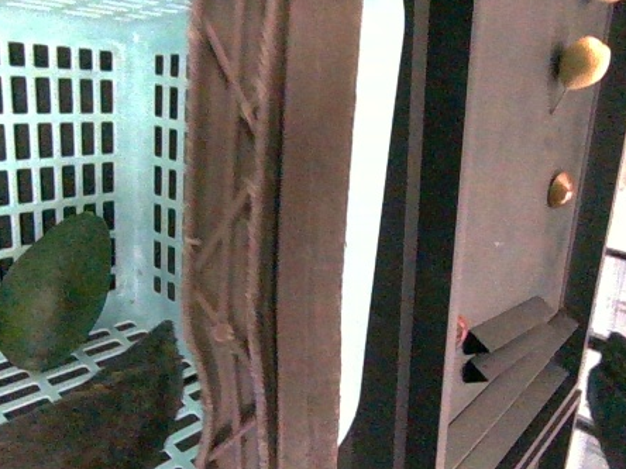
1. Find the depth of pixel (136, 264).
41.5 centimeters, roughly.
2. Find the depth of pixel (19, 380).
34.2 centimeters, roughly.
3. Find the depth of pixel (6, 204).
34.5 centimeters, roughly.
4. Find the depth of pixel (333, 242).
10.4 centimeters, roughly.
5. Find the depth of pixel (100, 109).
37.1 centimeters, roughly.
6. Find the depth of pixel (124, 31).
36.0 centimeters, roughly.
